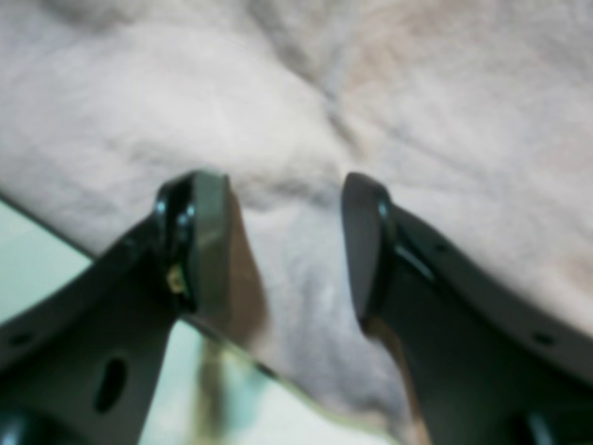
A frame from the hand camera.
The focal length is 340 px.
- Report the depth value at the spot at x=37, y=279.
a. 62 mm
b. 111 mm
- b
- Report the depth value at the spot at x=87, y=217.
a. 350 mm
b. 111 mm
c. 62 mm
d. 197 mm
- b
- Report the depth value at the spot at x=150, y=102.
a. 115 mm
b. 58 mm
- a
